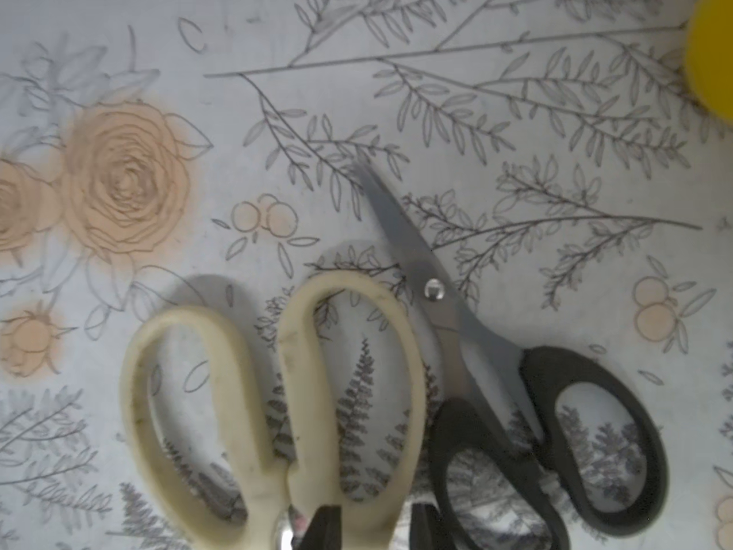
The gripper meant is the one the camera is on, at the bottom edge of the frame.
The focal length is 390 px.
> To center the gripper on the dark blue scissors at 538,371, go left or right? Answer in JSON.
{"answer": "right"}
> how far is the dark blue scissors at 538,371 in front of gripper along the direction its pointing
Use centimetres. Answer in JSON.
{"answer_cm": 2.1}
